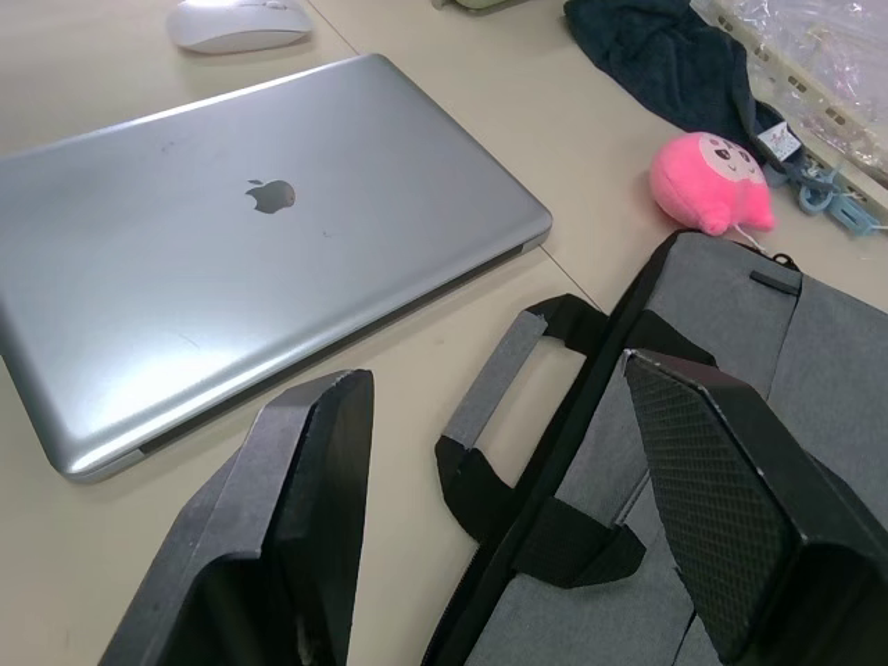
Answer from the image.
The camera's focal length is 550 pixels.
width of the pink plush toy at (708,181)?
7.6 cm.
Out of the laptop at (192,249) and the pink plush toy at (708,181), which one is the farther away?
The pink plush toy.
